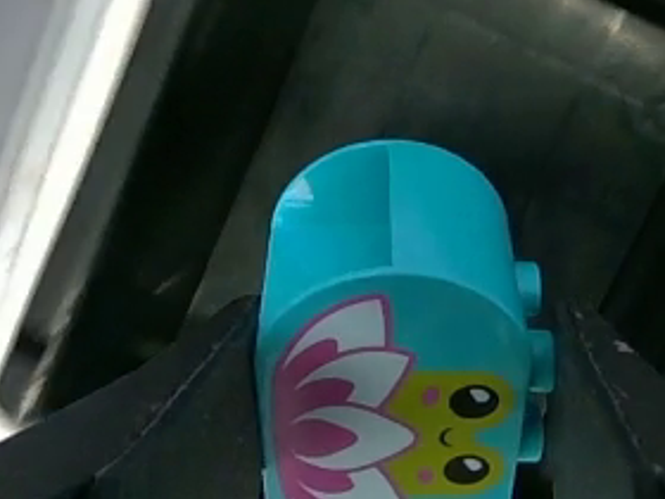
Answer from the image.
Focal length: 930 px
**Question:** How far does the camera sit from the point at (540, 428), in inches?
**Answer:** 5 in

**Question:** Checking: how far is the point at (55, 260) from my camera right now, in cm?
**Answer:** 18 cm

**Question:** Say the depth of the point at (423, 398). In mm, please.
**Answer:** 127 mm

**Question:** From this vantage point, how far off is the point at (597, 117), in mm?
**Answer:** 224 mm

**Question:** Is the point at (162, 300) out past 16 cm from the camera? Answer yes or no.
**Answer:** yes

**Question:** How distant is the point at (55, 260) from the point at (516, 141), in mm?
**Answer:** 113 mm

